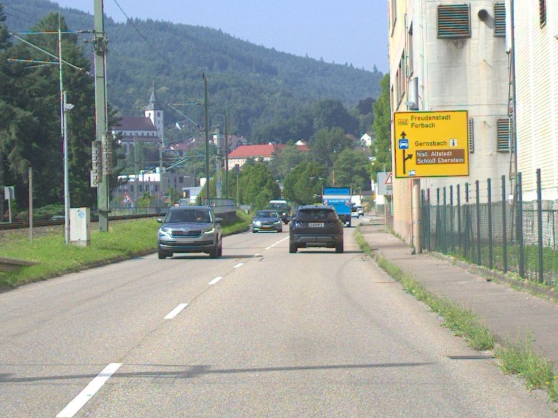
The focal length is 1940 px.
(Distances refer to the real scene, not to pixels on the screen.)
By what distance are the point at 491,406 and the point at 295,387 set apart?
2.04 m

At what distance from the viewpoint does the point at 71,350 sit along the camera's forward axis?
67.7ft

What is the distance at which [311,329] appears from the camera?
2403cm

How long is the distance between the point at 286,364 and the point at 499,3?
45535mm

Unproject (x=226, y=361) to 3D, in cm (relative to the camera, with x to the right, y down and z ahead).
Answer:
(-51, 148, 1895)

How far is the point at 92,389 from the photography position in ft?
53.5

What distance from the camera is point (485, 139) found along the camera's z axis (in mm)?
57734

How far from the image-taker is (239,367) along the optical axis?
18259 mm

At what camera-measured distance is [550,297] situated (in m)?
29.1

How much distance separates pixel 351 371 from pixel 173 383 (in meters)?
2.02

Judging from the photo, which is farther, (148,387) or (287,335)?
(287,335)

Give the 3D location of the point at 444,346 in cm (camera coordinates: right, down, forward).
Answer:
(179, 148, 2099)

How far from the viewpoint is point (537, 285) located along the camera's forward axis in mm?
31898

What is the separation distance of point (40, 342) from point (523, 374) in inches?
246

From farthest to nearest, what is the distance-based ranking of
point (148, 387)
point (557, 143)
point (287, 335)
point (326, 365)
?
point (557, 143) → point (287, 335) → point (326, 365) → point (148, 387)

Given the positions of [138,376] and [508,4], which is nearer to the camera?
[138,376]

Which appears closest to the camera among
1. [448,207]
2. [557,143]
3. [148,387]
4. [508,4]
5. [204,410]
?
[204,410]

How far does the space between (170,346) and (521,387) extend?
205 inches

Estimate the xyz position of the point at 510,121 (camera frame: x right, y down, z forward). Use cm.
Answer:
(749, -281, 6291)

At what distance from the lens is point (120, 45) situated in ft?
241

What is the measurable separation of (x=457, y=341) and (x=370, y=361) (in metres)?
3.08

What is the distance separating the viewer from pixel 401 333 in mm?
23555
